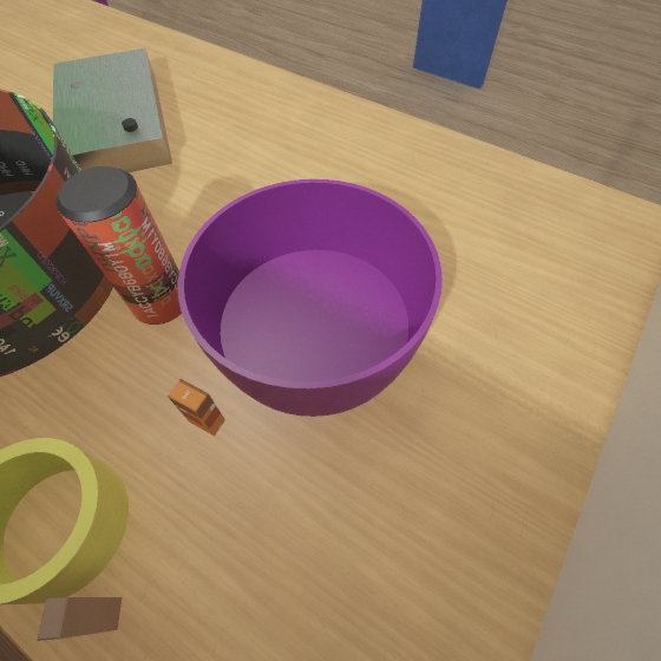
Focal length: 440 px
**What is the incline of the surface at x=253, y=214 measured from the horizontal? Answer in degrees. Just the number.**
86

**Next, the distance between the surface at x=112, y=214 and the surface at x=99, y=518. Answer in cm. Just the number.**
19.4

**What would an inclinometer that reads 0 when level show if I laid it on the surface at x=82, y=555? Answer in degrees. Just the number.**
89

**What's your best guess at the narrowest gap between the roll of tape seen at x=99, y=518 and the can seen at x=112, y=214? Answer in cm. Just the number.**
11.9

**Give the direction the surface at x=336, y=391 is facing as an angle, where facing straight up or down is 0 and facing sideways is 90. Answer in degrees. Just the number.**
88

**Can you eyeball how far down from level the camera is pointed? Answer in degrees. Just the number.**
59

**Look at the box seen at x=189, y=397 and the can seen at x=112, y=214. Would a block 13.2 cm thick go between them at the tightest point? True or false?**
false

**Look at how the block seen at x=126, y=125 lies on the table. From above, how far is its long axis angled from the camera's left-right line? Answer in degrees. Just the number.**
72

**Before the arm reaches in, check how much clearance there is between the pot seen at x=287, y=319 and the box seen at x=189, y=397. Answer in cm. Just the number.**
1.7

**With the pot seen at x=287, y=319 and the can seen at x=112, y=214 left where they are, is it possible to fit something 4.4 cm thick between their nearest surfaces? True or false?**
false

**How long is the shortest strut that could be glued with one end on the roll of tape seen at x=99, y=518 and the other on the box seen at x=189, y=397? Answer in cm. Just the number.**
6.1

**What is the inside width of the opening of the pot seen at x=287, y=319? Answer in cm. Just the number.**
18.4

